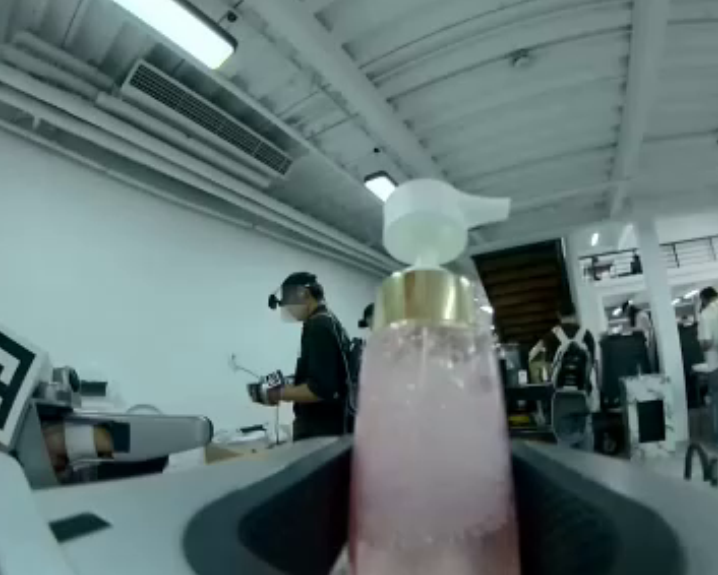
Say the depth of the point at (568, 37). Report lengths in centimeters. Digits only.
120

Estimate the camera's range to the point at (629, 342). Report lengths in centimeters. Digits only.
269

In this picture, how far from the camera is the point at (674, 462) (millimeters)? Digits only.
1635

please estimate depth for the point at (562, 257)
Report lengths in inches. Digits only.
146

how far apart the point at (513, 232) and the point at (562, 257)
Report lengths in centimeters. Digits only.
94

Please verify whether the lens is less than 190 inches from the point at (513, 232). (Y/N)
Y

